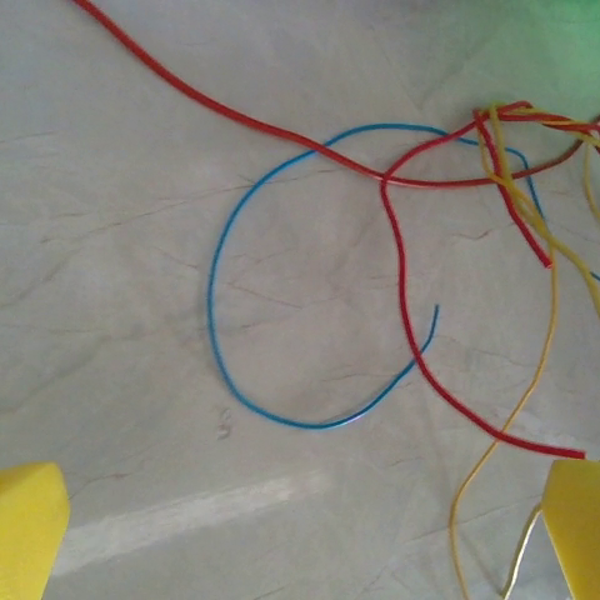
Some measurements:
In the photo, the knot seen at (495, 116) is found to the right of the gripper.
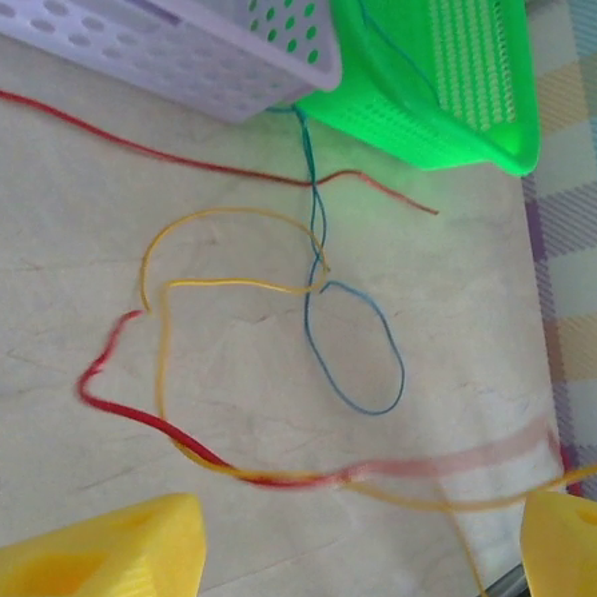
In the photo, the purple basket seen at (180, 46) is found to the left of the gripper.
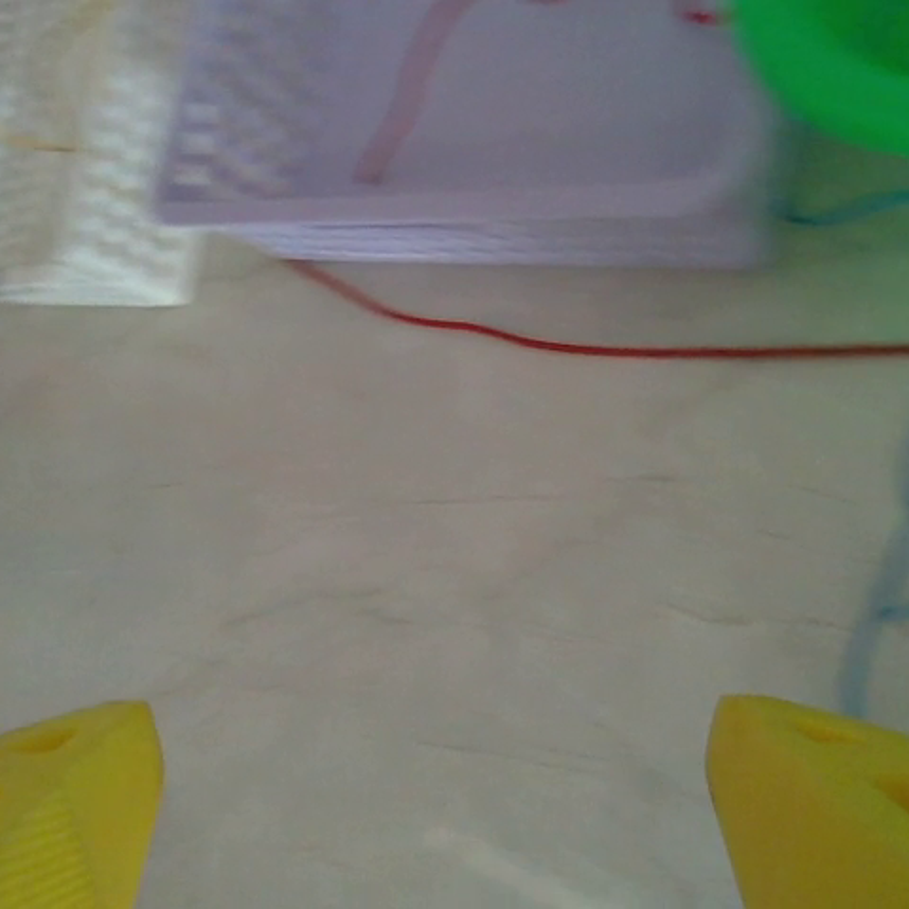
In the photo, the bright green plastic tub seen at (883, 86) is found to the right of the gripper.
